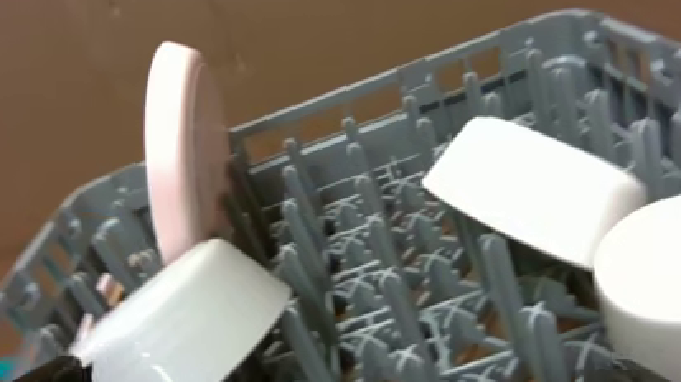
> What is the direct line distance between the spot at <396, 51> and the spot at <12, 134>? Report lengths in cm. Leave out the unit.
47.7
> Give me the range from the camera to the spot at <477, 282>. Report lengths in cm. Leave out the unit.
37.4
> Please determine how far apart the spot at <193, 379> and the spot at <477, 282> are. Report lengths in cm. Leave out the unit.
21.9
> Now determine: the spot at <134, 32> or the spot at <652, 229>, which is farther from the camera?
spot at <134, 32>
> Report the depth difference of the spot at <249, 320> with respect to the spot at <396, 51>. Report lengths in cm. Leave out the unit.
-34.5
